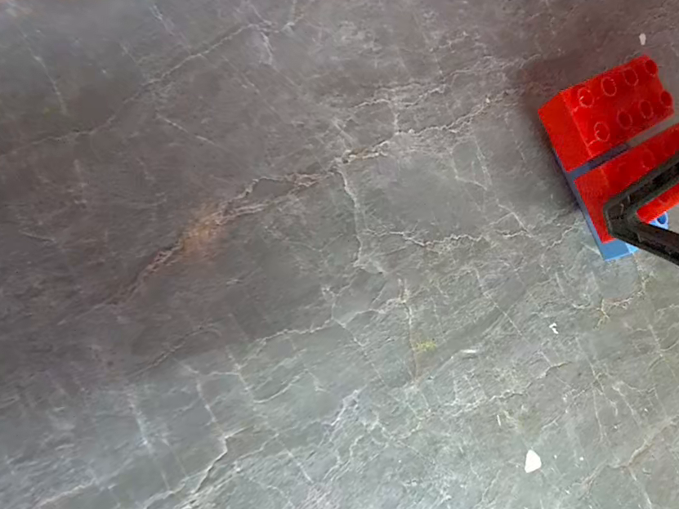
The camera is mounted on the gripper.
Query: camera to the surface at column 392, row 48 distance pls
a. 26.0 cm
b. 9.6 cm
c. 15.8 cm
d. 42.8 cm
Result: a.
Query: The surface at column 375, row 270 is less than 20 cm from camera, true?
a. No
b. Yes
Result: a.
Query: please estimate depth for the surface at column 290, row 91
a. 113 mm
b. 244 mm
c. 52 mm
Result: b.
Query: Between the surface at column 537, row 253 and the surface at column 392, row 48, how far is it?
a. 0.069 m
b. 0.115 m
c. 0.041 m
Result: b.
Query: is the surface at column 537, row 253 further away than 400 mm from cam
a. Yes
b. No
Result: b.
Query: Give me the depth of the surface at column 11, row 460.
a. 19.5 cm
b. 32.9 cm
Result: a.
